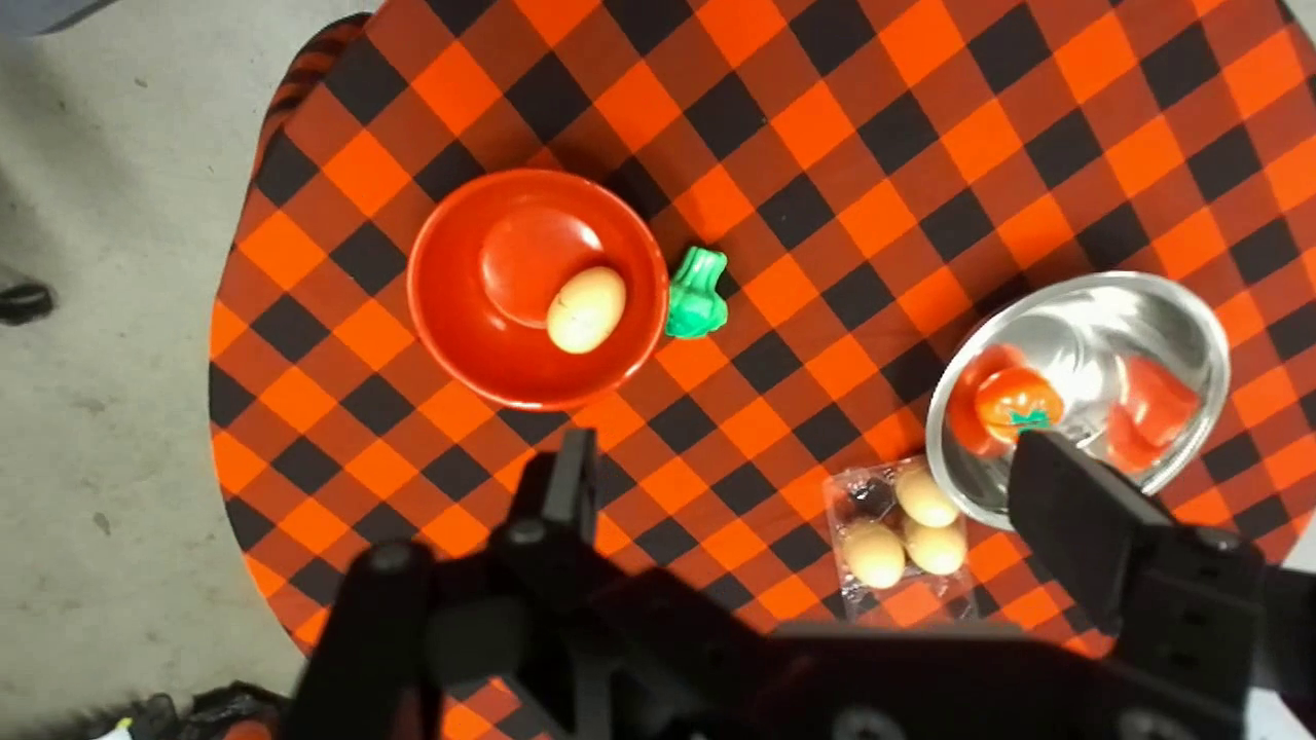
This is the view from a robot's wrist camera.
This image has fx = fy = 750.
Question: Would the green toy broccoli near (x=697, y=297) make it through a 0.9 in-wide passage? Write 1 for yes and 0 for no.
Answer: 0

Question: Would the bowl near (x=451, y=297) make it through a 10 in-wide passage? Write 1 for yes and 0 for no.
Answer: 1

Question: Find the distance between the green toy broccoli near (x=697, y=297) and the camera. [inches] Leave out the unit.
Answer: 19.2

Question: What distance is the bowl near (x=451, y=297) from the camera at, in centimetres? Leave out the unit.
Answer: 50.9

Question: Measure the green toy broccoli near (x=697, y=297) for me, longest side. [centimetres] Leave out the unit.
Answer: 6.1

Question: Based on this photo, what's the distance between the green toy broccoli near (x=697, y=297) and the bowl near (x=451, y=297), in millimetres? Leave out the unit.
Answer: 166

